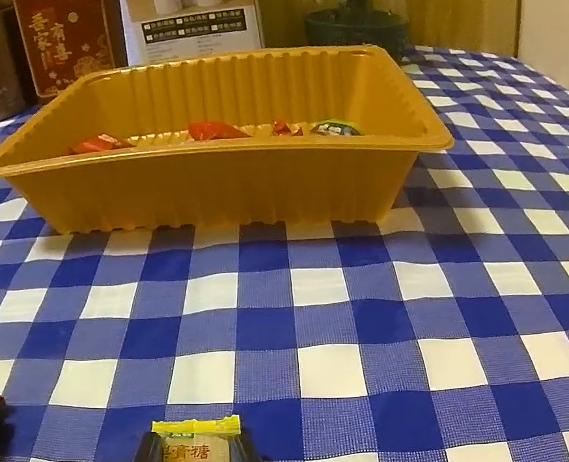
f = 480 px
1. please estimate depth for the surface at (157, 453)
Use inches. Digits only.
4.2
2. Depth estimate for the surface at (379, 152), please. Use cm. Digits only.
25.1
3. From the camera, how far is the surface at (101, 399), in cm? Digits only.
19.1
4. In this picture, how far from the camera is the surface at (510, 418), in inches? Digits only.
6.9
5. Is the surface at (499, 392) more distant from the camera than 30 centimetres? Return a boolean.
false
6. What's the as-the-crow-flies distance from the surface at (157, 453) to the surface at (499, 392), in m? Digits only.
0.149
